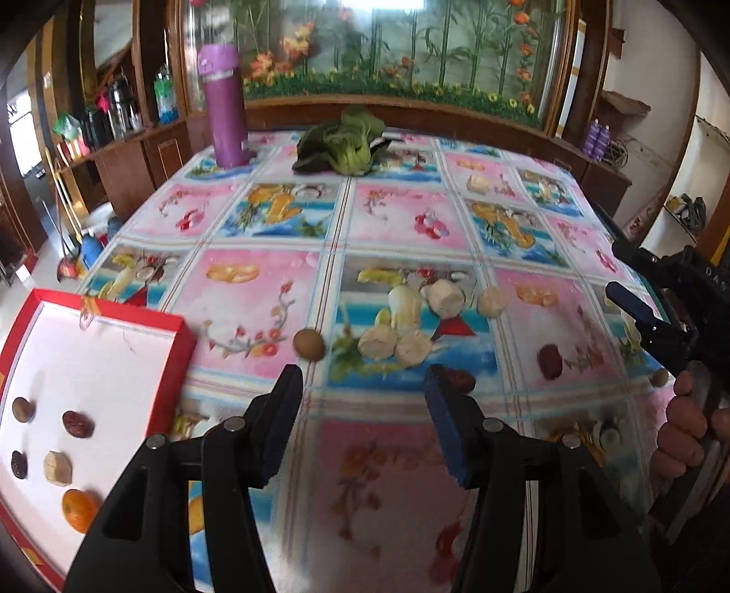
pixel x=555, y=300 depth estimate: 23.4 cm
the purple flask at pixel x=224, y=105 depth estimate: 31.7 cm
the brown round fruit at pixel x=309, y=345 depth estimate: 17.5 cm
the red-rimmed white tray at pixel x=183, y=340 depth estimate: 16.5 cm
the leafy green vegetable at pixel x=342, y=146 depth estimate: 32.8 cm
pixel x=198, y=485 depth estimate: 12.0 cm
